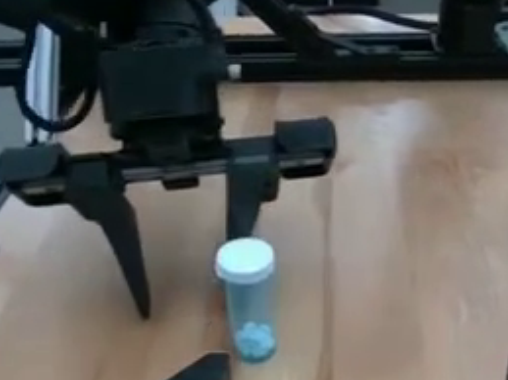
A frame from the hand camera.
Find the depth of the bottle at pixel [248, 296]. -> Depth: 29.6 cm.
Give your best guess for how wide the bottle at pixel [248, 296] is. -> I'd put it at 2.3 cm.
